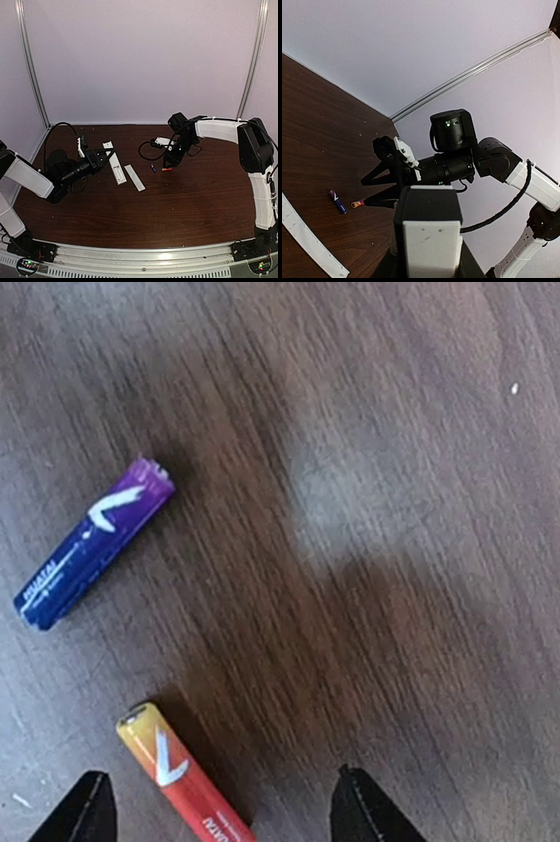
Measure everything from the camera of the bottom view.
| delta to the blue-purple battery at <96, 543> (gripper frame) | left by 2.6 cm / up by 3.7 cm / forward by 3.3 cm |
| the red-orange battery at <187, 782> approach depth from the fingertips | 1.5 cm |
